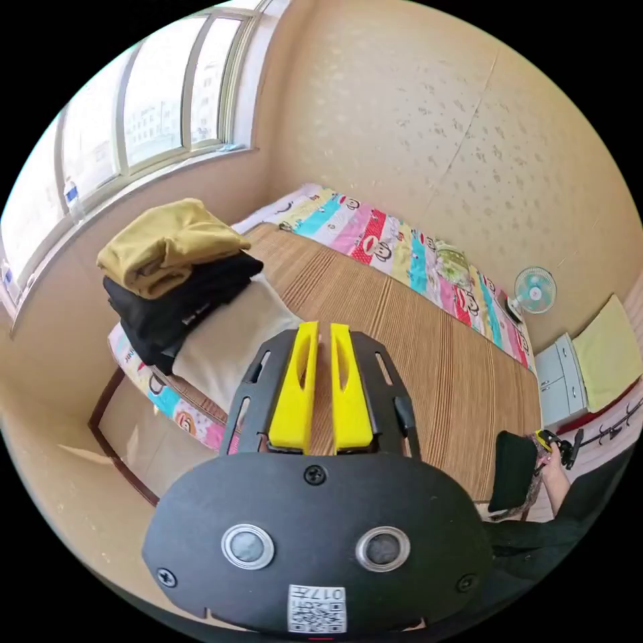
Is it more than 90 inches from the camera to point column 486, row 312?
Answer: Nope.
I'd like to know the distance between point column 339, row 260 and point column 402, row 275. Give it in inches. Round it.
Answer: 15 inches.
60 inches: is point column 439, row 325 farther than that from the camera?
Answer: Nope.
Note to self: check how much farther point column 339, row 260 is from the camera than point column 291, row 317. Give it in inches. Round it.
Answer: 17 inches.
I'd like to know how much farther point column 298, row 179 is than point column 402, row 275 from where the camera is. Give it in inches. Round it.
Answer: 16 inches.
Range to point column 211, row 410? Give it in inches. Round it.
Answer: 19 inches.
Point column 439, row 325 and point column 291, row 317: distance? Give it in inches. Round it.
Answer: 31 inches.
